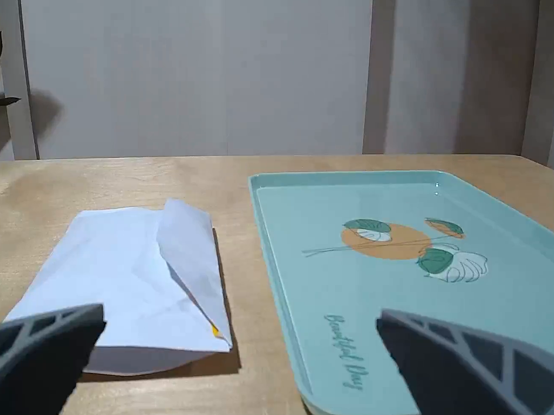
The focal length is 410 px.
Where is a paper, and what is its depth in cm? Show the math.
Position in the image: (120, 259)
Edge pixels: (16, 305), (219, 278)
Size in the image = √((219 - 16)² + (305 - 278)²) = 205 px
True size ≈ 11.8 cm
Distance from the camera = focal length · true size / size in the image = 410 · 11.8 / 205 = 23.6 cm
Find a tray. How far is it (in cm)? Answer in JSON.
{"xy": [354, 244], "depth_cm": 33.0}
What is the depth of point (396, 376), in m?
0.196
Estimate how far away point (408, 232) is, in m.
0.350
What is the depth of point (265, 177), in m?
0.468
